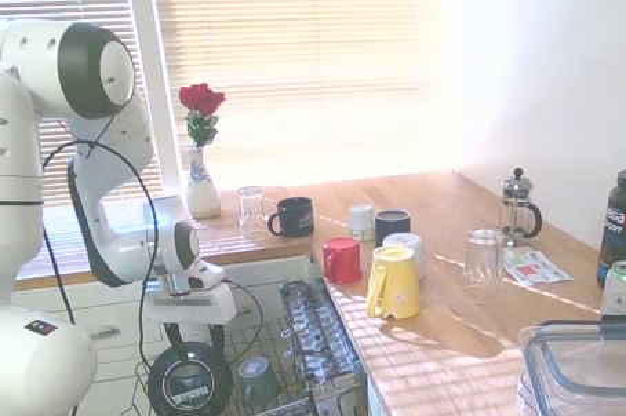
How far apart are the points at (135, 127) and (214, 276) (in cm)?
34.9
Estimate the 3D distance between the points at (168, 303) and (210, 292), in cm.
11.6
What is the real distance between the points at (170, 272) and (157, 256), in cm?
4.2
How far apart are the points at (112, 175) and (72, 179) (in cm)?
6.8
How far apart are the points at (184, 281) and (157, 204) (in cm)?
15.2
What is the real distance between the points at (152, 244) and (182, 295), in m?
0.166
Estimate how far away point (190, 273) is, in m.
1.026
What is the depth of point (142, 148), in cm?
77.0
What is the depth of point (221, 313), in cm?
104.0
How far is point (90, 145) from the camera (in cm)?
73.9
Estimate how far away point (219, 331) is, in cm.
108.9
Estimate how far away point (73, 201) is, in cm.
82.4
